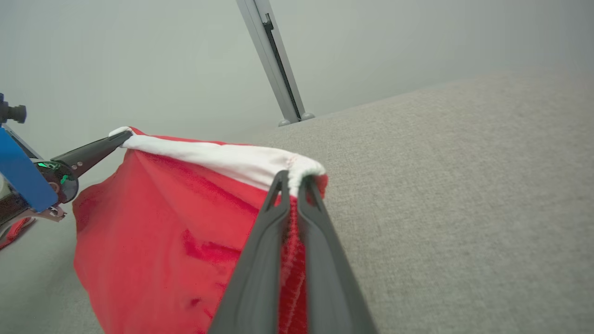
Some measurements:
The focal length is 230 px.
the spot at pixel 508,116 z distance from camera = 20.2 centimeters
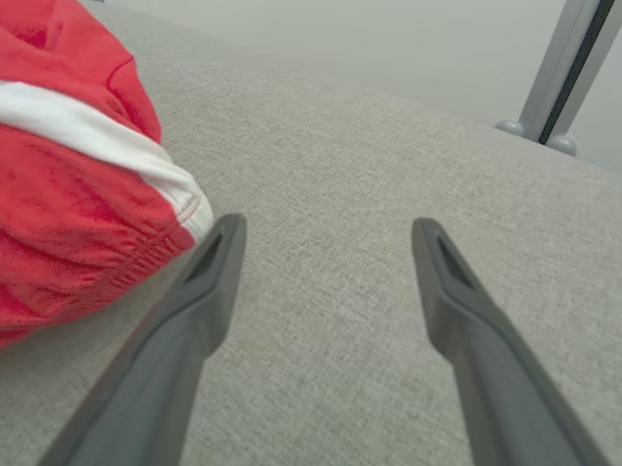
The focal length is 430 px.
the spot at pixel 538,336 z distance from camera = 16.8 centimeters
